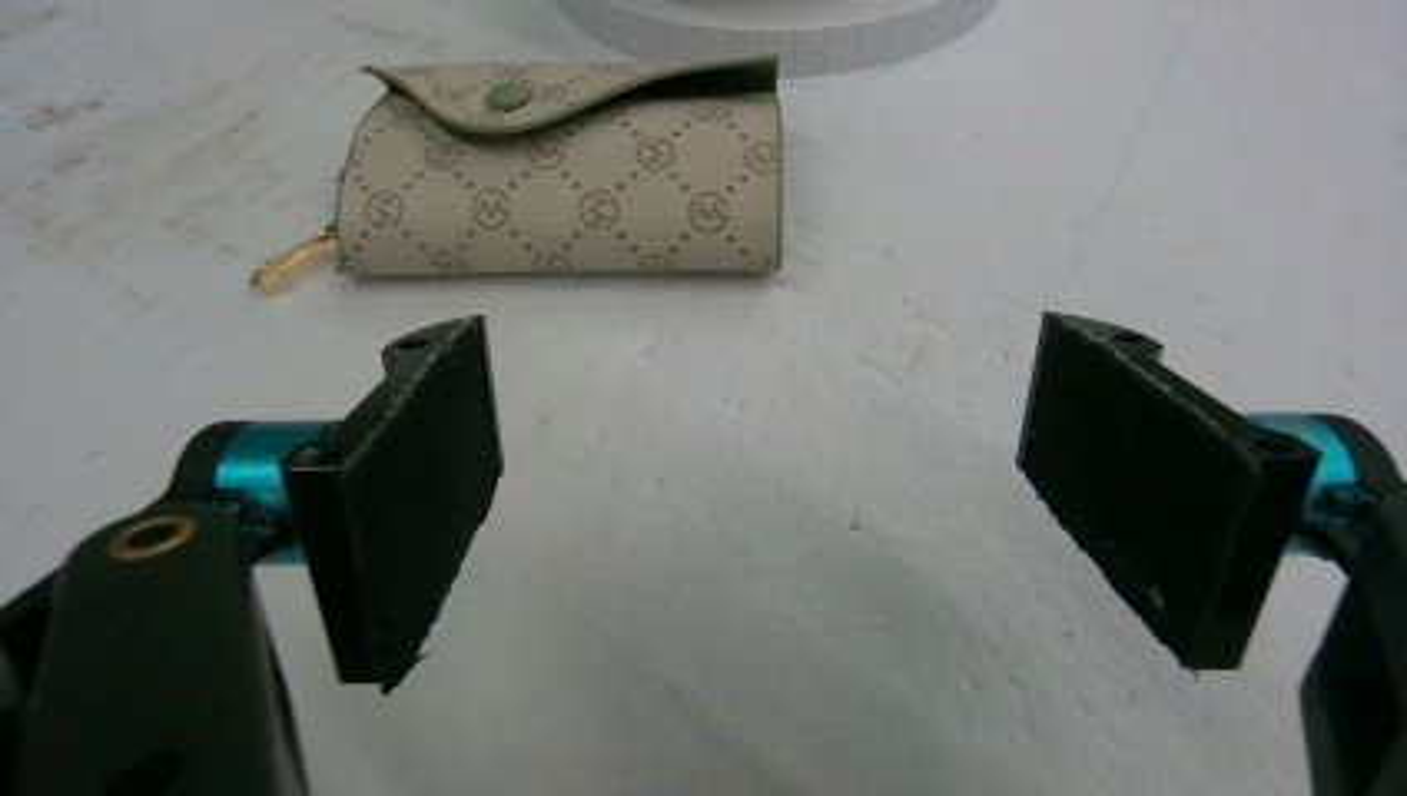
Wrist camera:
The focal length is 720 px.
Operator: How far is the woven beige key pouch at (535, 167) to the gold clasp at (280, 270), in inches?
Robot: roughly 2.7in
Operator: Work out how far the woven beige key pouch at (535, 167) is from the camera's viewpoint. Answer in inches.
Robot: I'd say 6.3in.
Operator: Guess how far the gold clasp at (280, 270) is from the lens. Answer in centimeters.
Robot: 17.3cm from the camera.
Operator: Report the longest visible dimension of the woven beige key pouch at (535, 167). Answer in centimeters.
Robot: close to 9.8cm
